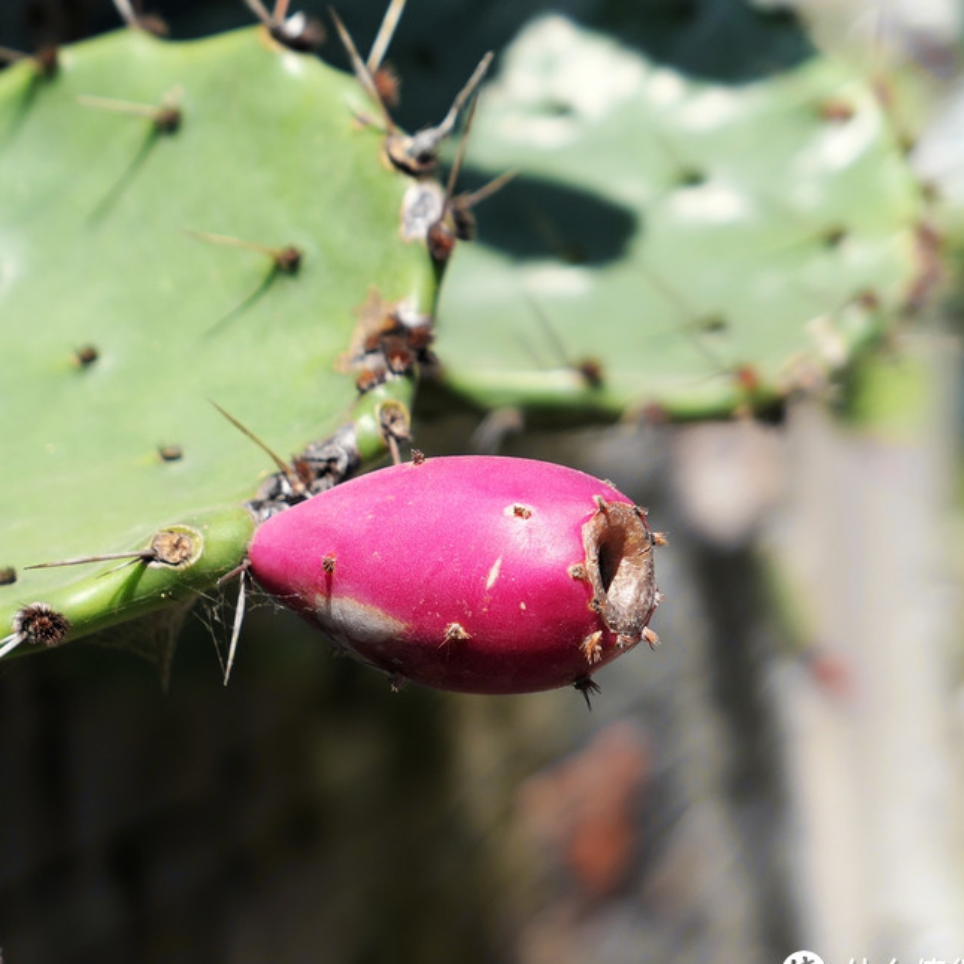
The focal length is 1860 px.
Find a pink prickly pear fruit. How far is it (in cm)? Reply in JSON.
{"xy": [467, 572], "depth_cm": 23.7}
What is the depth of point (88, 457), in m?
0.305
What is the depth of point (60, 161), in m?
0.349
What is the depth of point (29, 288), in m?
0.342
